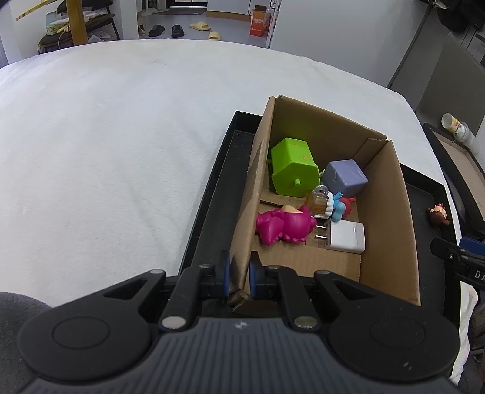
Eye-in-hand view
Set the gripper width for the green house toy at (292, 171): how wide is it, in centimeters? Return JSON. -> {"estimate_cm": 4.6}
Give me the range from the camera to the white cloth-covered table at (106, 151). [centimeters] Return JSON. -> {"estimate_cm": 25.7}
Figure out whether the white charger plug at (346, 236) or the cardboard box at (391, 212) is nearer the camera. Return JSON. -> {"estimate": "cardboard box"}
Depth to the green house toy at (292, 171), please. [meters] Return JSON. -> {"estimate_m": 0.214}
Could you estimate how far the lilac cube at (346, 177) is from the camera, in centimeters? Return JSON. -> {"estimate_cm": 21.6}
